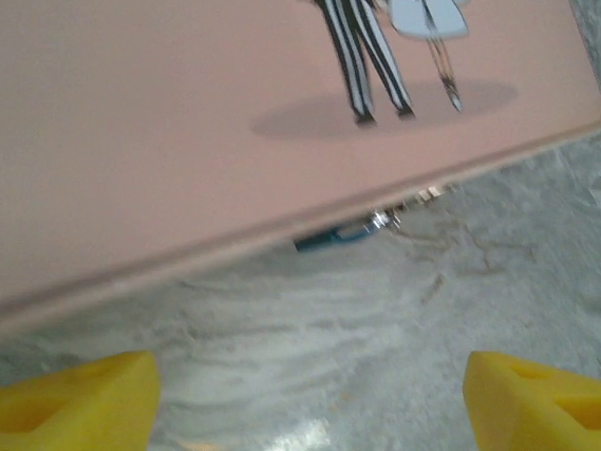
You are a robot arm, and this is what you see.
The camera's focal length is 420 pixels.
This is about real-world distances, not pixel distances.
Prompt: How distant is the point at x=229, y=90 from the point at x=289, y=364?
Response: approx. 12.2 cm

Prompt: Looking at this photo, what's the depth of the point at x=132, y=416?
Response: approx. 8.3 cm

Prompt: Estimate the camera's range to the point at x=289, y=364.
Response: approx. 16.9 cm

Prompt: which one is more distant the point at x=567, y=196 or the point at x=229, y=90
Response: the point at x=567, y=196

